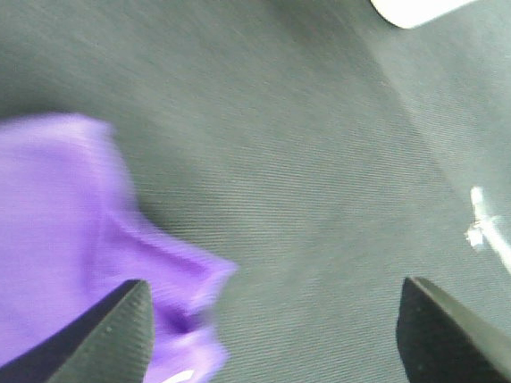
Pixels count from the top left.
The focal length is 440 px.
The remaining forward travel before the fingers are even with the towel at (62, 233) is 4.3 inches.
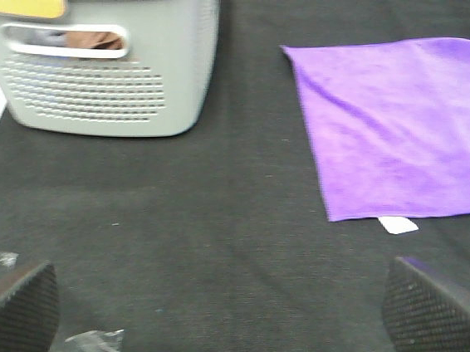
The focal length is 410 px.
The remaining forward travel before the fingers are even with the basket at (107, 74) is 13.1 inches.
